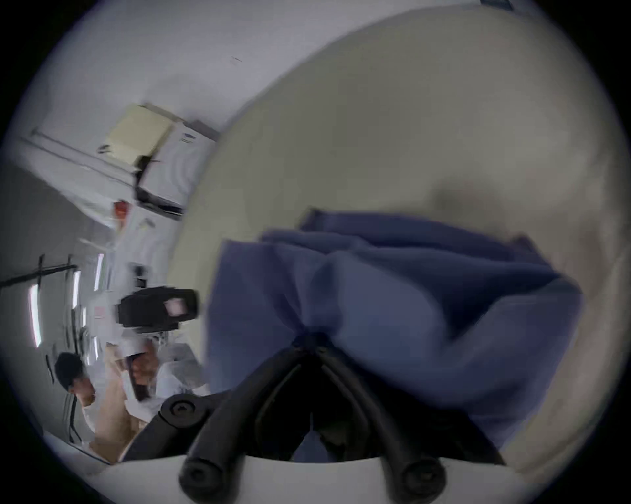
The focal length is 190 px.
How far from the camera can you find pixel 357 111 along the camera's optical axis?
0.542 feet

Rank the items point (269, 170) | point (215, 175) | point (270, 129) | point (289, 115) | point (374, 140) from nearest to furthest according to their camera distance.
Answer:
1. point (374, 140)
2. point (269, 170)
3. point (289, 115)
4. point (270, 129)
5. point (215, 175)

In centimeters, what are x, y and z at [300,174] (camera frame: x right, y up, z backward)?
(-1.6, 8.5, -19.1)

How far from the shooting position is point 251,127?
16.57 inches

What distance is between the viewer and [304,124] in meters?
0.226

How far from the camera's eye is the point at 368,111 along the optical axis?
0.155 m

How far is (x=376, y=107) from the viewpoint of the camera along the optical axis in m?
0.149

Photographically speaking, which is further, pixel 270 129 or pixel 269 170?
pixel 270 129

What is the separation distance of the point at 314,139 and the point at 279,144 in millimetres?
84

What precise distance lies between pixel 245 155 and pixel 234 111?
1.029 m

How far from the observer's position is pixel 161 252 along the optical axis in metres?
0.867

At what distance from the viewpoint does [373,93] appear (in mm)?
158

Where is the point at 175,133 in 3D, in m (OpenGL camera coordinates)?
(-0.951, 0.815, -0.861)

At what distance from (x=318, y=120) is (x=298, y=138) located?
3.7 cm

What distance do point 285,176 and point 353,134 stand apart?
94 mm

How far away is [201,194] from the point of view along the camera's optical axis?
0.568m

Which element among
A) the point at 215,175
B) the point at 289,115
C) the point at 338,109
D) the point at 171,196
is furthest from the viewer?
the point at 171,196

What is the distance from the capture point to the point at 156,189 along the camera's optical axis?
81.9cm

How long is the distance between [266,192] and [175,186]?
1.122 m

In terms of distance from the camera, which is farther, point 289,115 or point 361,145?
point 289,115

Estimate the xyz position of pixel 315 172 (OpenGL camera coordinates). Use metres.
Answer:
(0.000, 0.081, -0.176)

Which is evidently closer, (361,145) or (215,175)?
(361,145)

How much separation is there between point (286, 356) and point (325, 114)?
26.3cm
